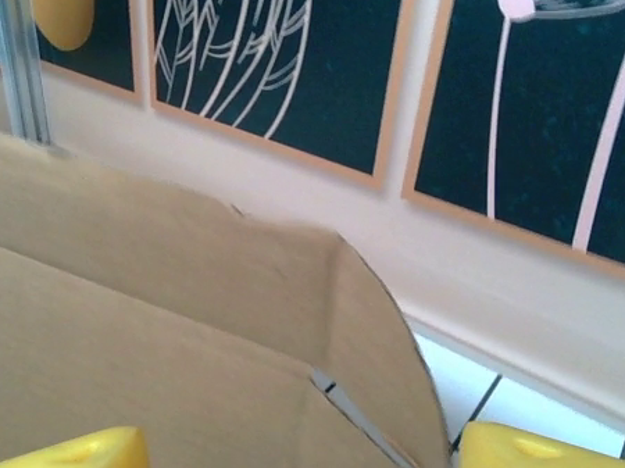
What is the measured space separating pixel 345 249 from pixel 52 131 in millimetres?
837

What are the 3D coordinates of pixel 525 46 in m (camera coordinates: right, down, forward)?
(0.154, -0.136, 0.406)

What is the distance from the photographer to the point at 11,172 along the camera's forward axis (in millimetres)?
144

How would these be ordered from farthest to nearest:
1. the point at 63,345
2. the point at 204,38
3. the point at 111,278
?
the point at 204,38 → the point at 63,345 → the point at 111,278

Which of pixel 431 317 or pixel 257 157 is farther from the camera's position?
pixel 257 157

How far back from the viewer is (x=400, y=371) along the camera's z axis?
11.6cm

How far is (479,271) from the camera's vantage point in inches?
19.18

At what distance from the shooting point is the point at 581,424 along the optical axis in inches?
16.58

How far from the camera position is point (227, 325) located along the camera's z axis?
0.466ft

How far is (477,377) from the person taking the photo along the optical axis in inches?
17.92

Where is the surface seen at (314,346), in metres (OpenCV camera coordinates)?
(0.000, 0.027, 0.132)

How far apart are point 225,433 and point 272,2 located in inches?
17.82

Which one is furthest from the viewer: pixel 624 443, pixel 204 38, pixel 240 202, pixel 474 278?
pixel 240 202

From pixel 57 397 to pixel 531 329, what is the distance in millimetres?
398

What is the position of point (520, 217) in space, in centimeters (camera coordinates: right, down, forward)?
(16.8, -1.3, 45.1)

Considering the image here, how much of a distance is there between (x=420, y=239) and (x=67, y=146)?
0.578m

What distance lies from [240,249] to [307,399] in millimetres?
46

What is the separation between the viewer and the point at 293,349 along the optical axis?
0.447 feet

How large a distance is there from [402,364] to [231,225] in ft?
0.156

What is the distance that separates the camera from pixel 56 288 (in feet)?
0.542

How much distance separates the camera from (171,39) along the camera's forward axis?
0.615m

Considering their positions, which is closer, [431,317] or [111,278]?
[111,278]

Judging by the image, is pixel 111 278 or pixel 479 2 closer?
pixel 111 278
